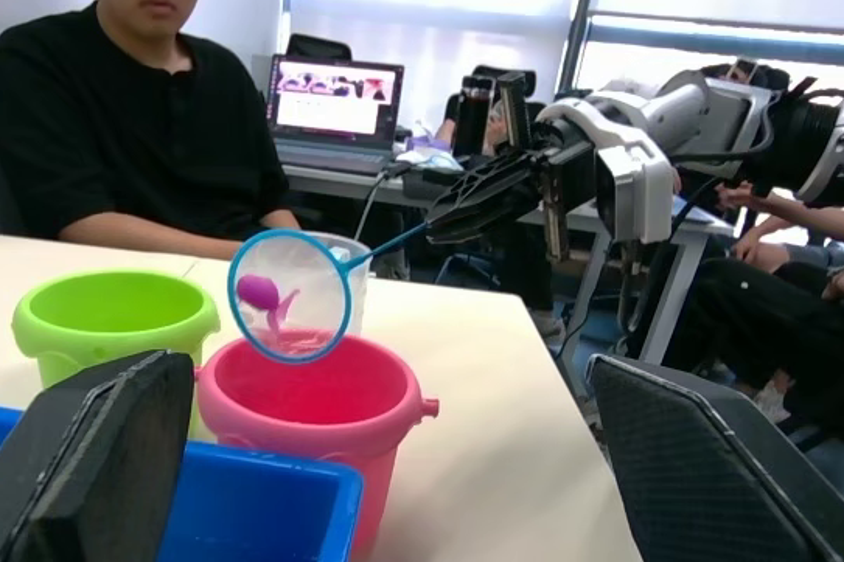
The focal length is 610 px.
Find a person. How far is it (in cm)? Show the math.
Position in the image: (134, 123)
Opposite edges: (4, 176), (248, 75)
Apparent size = sqrt((248 - 4)^2 + (176 - 75)^2) = 264 px
Physical size ≈ 44.3 cm
Distance = focal length * physical size / apparent size = 610 * 44.3 / 264 = 102.4 cm
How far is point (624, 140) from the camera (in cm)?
33.9
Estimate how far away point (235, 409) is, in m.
0.292
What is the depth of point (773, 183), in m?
0.409
